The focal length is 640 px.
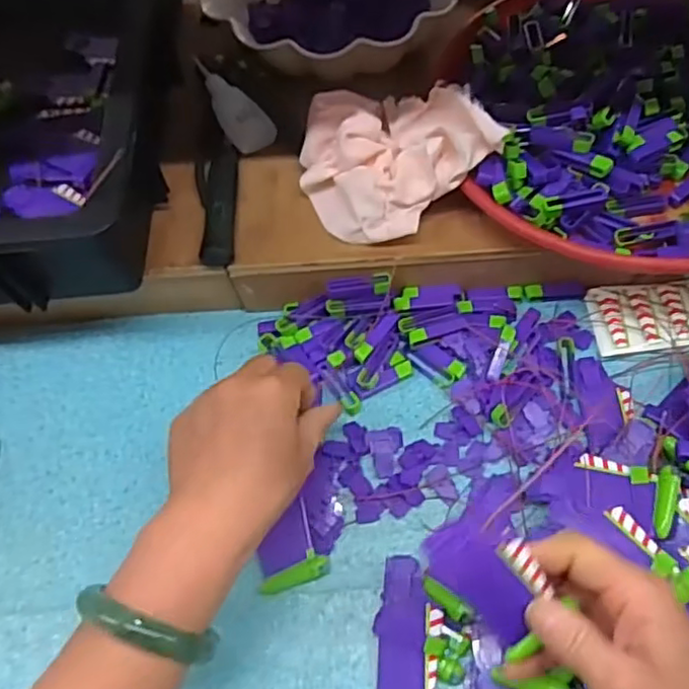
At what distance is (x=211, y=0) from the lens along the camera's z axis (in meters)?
0.54

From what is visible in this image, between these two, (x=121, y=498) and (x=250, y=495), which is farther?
(x=121, y=498)

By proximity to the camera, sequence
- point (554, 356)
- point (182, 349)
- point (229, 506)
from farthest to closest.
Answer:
point (182, 349)
point (554, 356)
point (229, 506)

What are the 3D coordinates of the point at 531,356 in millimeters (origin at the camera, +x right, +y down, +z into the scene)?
(140, 8, 461)

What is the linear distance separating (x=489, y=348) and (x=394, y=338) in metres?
0.07

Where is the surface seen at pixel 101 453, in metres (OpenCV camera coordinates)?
(-0.165, 0.075, 0.483)

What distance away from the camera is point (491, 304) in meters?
0.48

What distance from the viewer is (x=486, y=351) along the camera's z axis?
0.46 meters

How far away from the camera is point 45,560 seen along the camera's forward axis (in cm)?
45.2

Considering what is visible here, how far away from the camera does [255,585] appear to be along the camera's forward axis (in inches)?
16.73

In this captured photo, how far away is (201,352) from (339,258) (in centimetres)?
13.1

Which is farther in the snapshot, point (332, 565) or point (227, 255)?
point (227, 255)

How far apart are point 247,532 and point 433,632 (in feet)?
0.42

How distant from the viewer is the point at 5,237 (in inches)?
15.95

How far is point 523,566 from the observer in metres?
0.30

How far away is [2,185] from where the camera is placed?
0.52 metres

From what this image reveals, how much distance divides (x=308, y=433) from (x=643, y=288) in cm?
28.5

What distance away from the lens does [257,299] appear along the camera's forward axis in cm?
49.9

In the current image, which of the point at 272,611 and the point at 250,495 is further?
the point at 272,611

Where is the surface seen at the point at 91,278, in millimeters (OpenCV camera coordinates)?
(-158, -43, 440)

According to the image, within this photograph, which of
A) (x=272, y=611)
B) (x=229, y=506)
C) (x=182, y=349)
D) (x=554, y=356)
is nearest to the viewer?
(x=229, y=506)

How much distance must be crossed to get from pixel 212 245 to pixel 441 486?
0.756 ft

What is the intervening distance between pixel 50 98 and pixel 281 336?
28.5 cm
